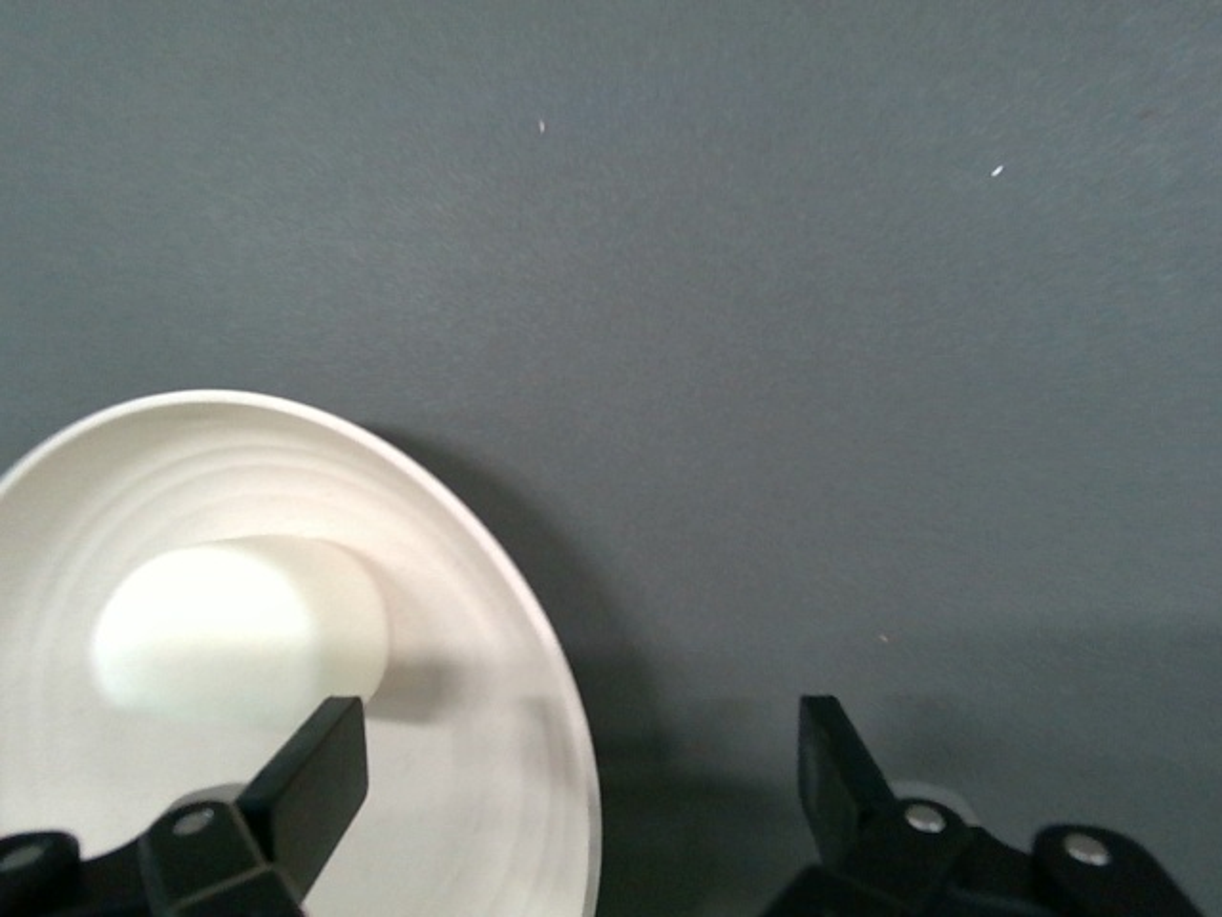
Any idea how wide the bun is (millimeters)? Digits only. 40
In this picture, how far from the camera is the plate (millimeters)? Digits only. 175
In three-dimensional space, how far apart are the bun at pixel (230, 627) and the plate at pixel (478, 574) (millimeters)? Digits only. 54
